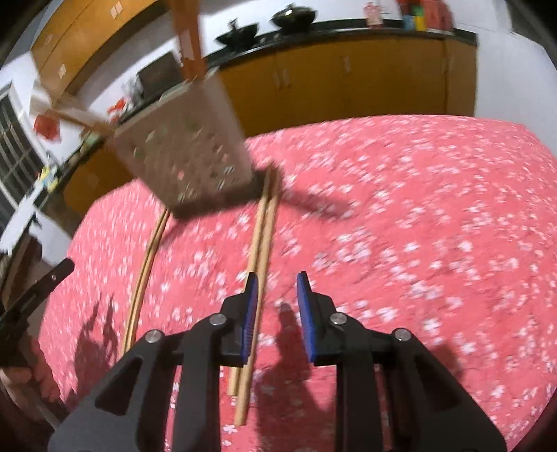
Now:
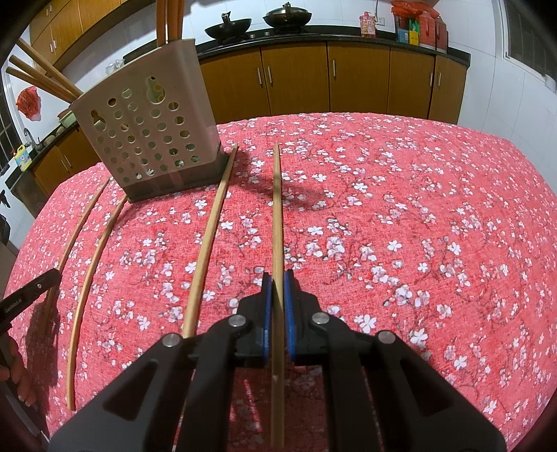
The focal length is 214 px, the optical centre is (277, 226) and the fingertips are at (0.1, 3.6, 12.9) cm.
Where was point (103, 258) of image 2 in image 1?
[156, 272]
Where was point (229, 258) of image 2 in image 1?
[274, 266]
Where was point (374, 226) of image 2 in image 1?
[394, 230]
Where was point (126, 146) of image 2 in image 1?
[167, 172]
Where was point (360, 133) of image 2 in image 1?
[380, 138]
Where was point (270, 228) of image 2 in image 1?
[306, 238]
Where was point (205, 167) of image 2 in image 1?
[243, 186]
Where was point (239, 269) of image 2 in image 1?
[282, 275]
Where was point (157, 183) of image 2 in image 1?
[201, 203]
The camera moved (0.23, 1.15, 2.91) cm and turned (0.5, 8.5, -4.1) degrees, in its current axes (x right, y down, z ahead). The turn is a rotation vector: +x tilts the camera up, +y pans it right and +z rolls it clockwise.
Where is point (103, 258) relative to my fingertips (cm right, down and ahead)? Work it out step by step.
Match in image 1: (156, 272)
Lens distortion: too large to triangulate
Depth by eye ≈ 16.1 cm
Right of the camera ≈ -17.6 cm
Down from the camera ≈ 3.2 cm
From the fingertips = (right, down, depth) − fingertips = (-17.6, 3.2, 16.1) − (0.1, 3.6, 12.9) = (-17.7, -0.4, 3.2) cm
Between the fingers? no
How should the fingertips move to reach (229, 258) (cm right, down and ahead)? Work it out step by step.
Match in image 1: (274, 266)
Lens distortion: too large to triangulate
Depth by eye ≈ 14.6 cm
Right of the camera = (x − centre x) × depth ÷ focal length = (229 − 277) × 14.6 ÷ 214 = -3.3 cm
Down from the camera = (y − centre y) × depth ÷ focal length = (258 − 226) × 14.6 ÷ 214 = 2.2 cm
From the fingertips = (right, down, depth) − fingertips = (-3.3, 2.2, 14.6) − (0.1, 3.6, 12.9) = (-3.4, -1.4, 1.7) cm
Between the fingers? no
